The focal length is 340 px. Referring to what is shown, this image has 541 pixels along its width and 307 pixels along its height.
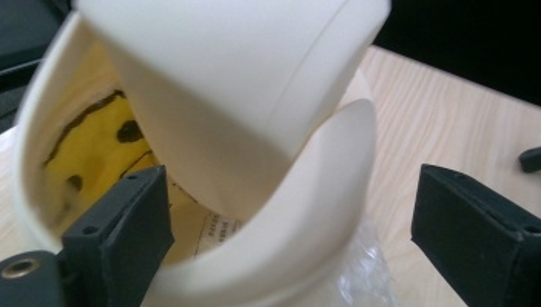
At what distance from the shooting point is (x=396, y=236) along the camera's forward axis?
0.27m

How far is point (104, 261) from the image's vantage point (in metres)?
0.06

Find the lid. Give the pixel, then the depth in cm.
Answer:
(241, 64), 8.0 cm

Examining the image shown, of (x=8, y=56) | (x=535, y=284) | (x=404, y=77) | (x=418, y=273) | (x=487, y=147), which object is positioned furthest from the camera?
(x=8, y=56)

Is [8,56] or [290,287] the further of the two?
[8,56]

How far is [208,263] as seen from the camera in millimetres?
85

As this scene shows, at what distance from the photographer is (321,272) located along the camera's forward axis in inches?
4.27

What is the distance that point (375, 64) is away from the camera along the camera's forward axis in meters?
0.42

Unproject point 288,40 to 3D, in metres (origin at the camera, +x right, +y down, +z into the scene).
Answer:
(0.004, -0.025, 0.077)

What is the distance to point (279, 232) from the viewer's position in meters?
0.08

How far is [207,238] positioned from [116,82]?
0.14m

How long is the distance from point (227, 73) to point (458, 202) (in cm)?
6.4

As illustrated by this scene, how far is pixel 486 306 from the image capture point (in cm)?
7.1

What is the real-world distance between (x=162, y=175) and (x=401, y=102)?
0.34 meters

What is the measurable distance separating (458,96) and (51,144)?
0.41m

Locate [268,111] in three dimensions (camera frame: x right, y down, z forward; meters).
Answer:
(0.000, -0.010, 0.080)

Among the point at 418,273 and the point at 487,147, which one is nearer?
the point at 418,273

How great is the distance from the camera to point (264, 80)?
0.08 meters
